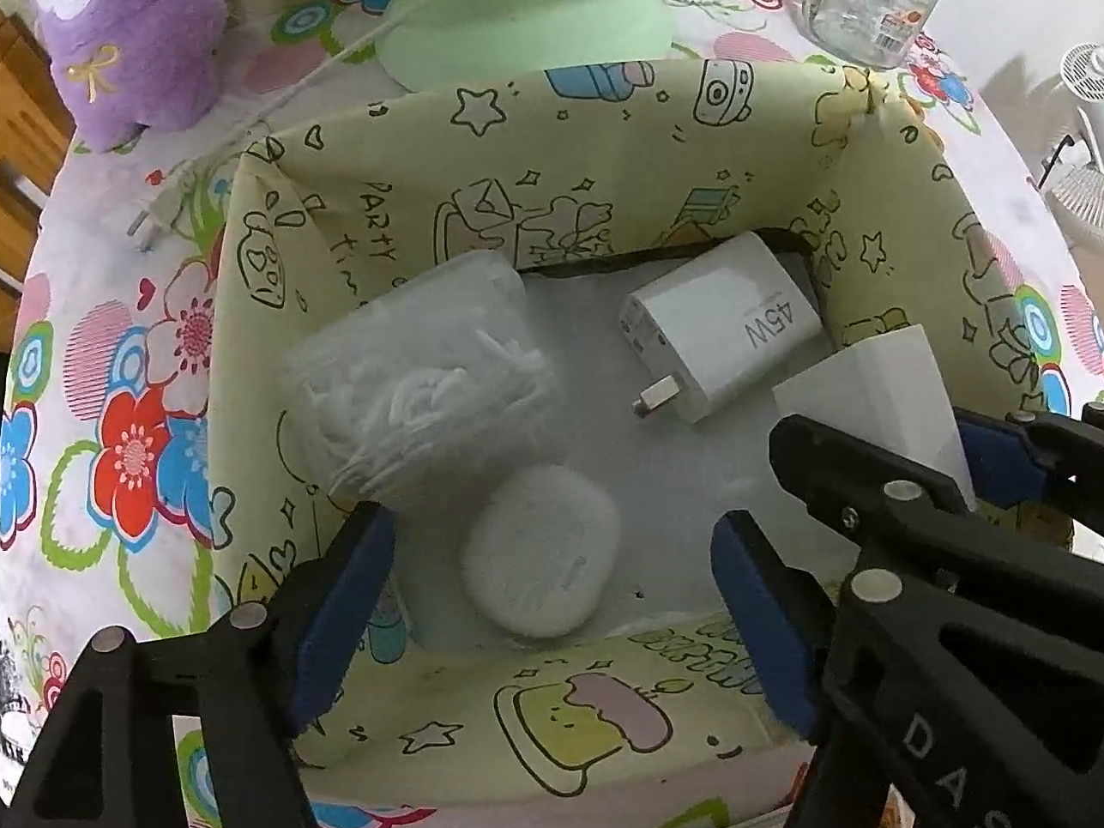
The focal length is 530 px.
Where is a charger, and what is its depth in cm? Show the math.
Location: (712, 325)
Endpoints: (666, 274), (744, 389)
Span in the image = sqrt((744 - 666)**2 + (389 - 274)**2) = 139 px
Actual span ~ 4.5 cm
Distance from the camera = focal length * actual span / span in the image = 530 * 4.5 / 139 = 17.2 cm
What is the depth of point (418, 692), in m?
0.118
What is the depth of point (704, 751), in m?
0.071
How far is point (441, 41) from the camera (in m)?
0.236
